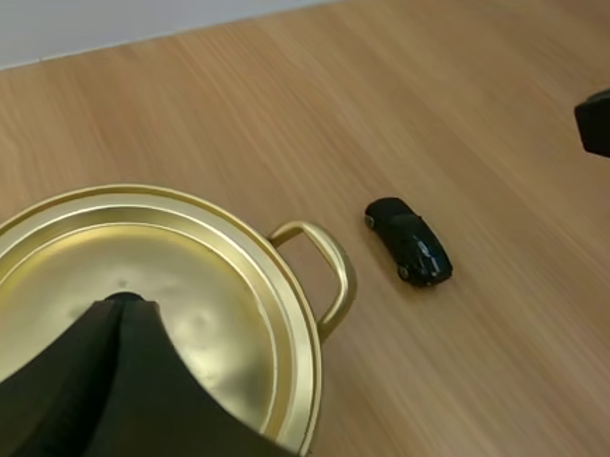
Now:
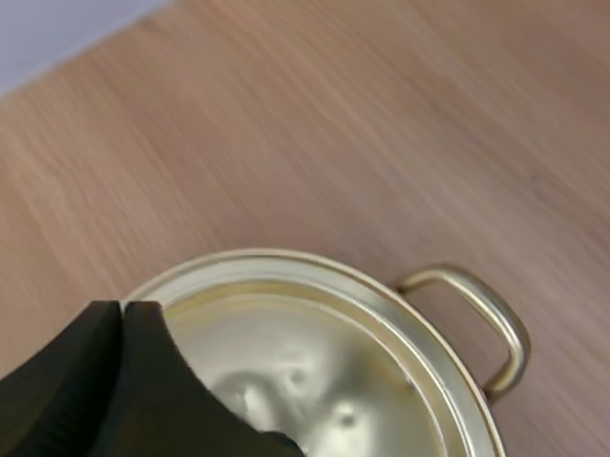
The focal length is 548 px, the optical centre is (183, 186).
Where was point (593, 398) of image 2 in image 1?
[423, 399]
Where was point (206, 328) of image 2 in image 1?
[107, 241]
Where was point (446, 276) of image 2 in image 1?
[307, 227]
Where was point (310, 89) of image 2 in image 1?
[245, 124]
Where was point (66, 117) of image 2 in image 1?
[36, 100]
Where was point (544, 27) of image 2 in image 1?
[439, 123]
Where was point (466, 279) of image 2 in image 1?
[321, 229]
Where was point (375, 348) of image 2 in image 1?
[242, 282]
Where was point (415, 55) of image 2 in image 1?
[335, 120]
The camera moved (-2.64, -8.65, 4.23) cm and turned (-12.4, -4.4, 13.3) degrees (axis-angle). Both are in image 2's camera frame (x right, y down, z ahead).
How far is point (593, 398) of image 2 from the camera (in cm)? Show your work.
Match in image 1: (423, 399)
Lens distortion: too large to triangulate
Depth: about 26.2 cm
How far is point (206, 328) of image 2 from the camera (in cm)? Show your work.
Match in image 1: (107, 241)
Lens distortion: small
With the camera's turn undone = (107, 241) rotated by (12.4, 4.4, -13.3) degrees = (150, 134)
Disparity in y = 134 - 328 = -194 px
Pixels from centre = 134 - 186 = -52 px
Depth = (focal length * move down - pixels from centre * move ahead) / disparity = (548 * (-8.65) - (-52) * 4.23) / (-194) = (-4740.2 - (-219.96)) / (-194) = -4520.24 / (-194) = 23.3 cm
